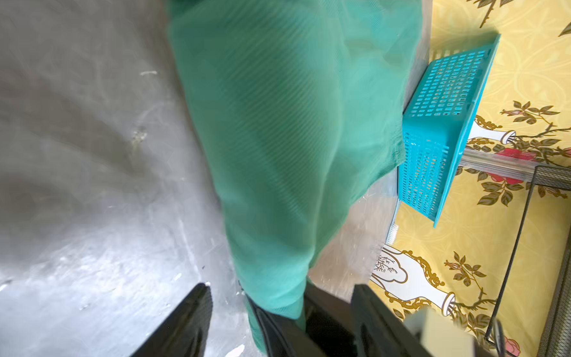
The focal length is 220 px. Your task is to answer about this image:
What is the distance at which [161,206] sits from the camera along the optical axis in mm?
116

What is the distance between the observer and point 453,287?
0.67 meters

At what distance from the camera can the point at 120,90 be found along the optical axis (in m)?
0.09

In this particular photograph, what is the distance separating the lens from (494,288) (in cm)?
62.9

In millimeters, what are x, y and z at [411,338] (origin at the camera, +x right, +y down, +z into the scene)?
(37, 44, 66)

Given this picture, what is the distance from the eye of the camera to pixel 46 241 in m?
0.08

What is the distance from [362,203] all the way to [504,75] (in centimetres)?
41.8

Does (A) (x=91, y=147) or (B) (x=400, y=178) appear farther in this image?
(B) (x=400, y=178)

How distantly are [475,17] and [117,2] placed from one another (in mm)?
565

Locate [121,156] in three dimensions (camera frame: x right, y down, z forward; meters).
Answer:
(-0.075, -0.010, 0.095)

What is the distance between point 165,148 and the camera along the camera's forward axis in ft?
0.36

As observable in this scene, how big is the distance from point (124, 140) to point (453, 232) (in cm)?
88.9

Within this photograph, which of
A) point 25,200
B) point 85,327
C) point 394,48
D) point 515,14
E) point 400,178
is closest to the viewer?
point 25,200

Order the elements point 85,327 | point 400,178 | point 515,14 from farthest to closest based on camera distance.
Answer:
point 400,178 > point 515,14 > point 85,327

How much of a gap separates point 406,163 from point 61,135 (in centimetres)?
55.8

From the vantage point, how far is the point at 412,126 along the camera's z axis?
0.42m

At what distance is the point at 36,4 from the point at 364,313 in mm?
150

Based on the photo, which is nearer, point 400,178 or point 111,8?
point 111,8

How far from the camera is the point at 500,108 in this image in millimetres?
560

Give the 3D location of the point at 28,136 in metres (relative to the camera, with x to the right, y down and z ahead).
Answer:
(-0.092, -0.014, 0.073)

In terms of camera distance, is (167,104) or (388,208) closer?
(167,104)

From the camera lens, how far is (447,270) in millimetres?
690

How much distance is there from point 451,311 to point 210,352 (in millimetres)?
754
